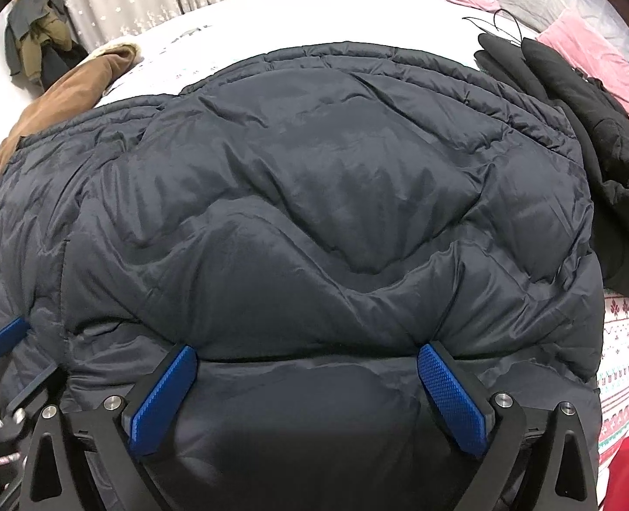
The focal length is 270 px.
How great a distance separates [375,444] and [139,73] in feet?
2.071

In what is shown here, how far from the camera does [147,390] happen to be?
68 mm

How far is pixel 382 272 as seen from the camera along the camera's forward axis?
4.17 inches

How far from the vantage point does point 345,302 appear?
94 mm

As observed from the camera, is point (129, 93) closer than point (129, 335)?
No

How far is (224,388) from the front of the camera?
0.304ft

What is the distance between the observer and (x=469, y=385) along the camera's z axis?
0.069 meters

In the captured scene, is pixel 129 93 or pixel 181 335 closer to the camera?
pixel 181 335

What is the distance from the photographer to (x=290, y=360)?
4.08 inches

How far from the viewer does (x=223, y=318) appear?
0.098 m

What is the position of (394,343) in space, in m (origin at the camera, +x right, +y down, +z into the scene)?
(0.031, 0.034, 0.097)

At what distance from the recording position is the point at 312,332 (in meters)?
0.097

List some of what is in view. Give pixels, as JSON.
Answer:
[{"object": "folded black garment", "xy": [590, 137]}, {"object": "folded brown coat", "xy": [68, 93]}]

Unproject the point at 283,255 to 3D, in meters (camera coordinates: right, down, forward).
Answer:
(-0.011, 0.000, 0.094)

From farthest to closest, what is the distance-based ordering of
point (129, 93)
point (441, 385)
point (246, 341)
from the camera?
point (129, 93), point (246, 341), point (441, 385)

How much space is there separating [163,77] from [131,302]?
385 millimetres

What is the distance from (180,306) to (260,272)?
38mm
